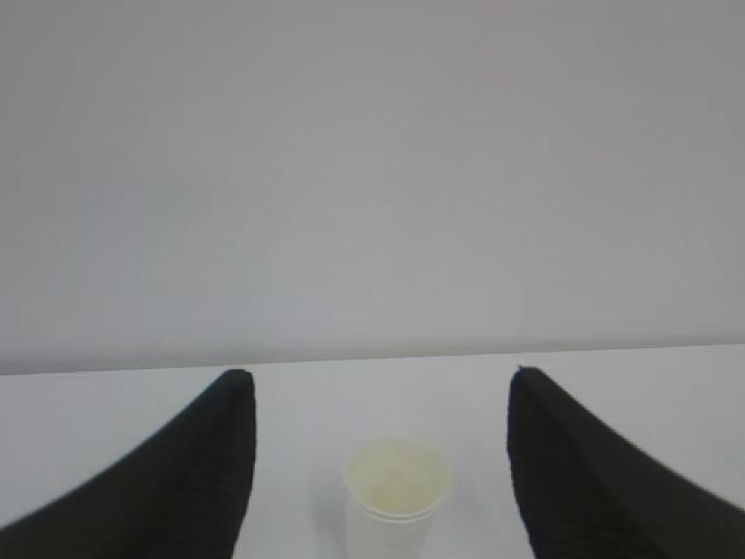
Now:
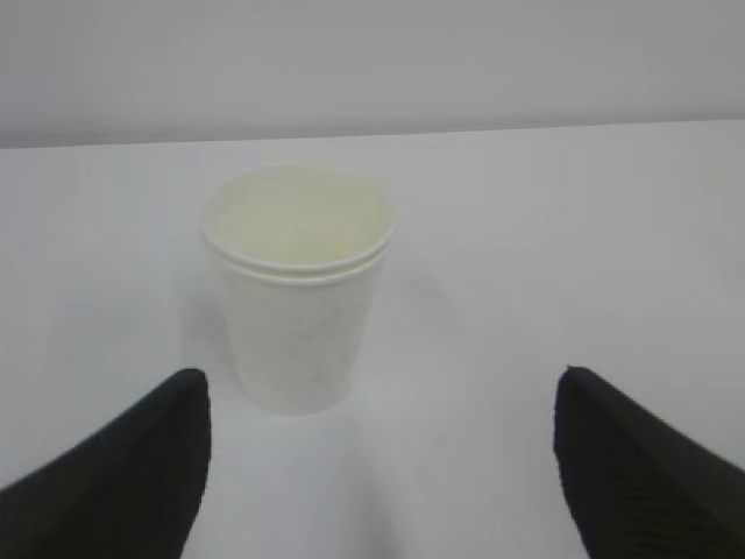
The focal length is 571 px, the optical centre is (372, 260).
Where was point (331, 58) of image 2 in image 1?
[405, 309]
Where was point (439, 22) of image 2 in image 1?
[481, 288]
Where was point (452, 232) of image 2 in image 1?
[484, 452]
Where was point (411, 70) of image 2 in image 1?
[460, 315]
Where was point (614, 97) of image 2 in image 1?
[616, 331]
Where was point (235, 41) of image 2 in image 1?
[343, 301]
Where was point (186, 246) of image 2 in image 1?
[308, 456]
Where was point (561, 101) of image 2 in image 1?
[574, 334]
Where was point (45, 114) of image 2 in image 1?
[216, 343]
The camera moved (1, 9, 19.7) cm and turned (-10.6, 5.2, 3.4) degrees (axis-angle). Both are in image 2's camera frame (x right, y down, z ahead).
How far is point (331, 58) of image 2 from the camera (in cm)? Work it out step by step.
Match in image 1: (405, 309)
Lens distortion: small
Without the rotation = (405, 309) rotated by (10.6, -5.2, -3.4) degrees = (353, 203)
Parallax in y = 203 - 58 = 145 px
Pixels from centre = 203 - 260 = -57 px
Depth = (focal length * move down - pixels from centre * move ahead) / parallax = (571 * 9 - (-57) * 19.7) / 145 = (5139 - (-1122.9)) / 145 = 6261.9 / 145 = 43.2 cm
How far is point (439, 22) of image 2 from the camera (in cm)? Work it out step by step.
Match in image 1: (481, 288)
Lens distortion: small
Without the rotation = (481, 288) rotated by (10.6, -5.2, -3.4) degrees = (427, 177)
Parallax in y = 177 - 22 = 155 px
Pixels from centre = 177 - 260 = -83 px
Depth = (focal length * move down - pixels from centre * move ahead) / parallax = (571 * 9 - (-83) * 19.7) / 155 = (5139 - (-1635.1)) / 155 = 6774.1 / 155 = 43.7 cm
